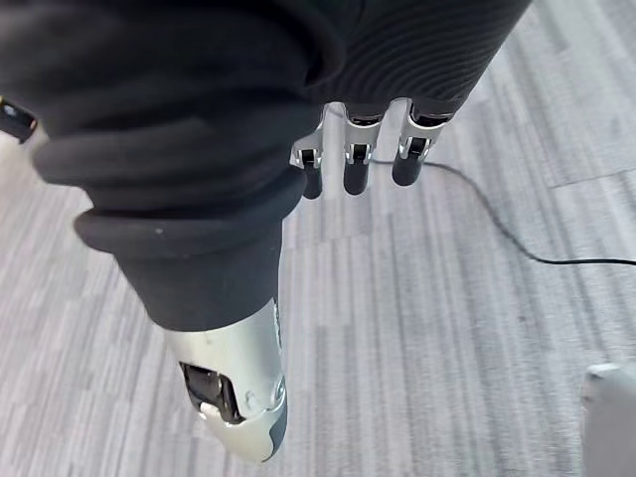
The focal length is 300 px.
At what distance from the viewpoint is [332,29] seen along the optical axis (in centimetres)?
4.4

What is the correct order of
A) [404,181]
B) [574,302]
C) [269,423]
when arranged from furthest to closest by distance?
[574,302], [404,181], [269,423]

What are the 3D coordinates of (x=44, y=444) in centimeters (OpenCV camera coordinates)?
(-106.1, 77.9, 116.5)

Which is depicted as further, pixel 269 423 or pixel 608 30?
pixel 608 30

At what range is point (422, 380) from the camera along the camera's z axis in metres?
0.555

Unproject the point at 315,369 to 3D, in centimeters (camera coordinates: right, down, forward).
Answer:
(1.1, 26.8, 67.0)

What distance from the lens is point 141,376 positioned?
38.61 inches

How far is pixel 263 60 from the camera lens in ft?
0.141

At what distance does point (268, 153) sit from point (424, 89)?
0.140 ft

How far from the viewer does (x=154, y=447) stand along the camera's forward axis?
841mm

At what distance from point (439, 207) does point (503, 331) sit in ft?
0.905

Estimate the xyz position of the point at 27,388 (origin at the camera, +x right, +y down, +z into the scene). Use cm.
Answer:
(-135.7, 66.5, 140.9)

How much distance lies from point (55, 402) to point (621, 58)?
2.058 meters

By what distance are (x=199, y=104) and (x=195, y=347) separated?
0.148ft

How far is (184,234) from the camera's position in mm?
50

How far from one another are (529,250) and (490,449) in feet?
1.119

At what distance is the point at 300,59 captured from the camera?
0.046 m

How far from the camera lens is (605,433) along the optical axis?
9.11 inches

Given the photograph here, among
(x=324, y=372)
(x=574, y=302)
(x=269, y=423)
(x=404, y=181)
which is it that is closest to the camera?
(x=269, y=423)

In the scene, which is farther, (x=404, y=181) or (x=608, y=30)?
(x=608, y=30)

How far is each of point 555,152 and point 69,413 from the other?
1.713m

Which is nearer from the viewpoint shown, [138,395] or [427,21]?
[427,21]

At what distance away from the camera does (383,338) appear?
2.027ft
